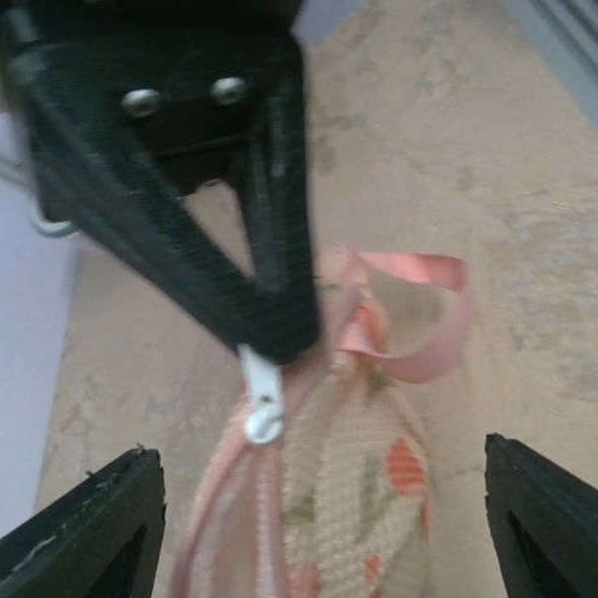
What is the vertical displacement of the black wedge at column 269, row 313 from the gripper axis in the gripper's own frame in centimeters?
up 2.1
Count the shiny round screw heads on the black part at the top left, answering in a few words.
Two screw heads.
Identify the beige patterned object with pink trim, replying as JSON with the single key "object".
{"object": "fabric zip pouch"}
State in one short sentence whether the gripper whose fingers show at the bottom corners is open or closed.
The gripper is open.
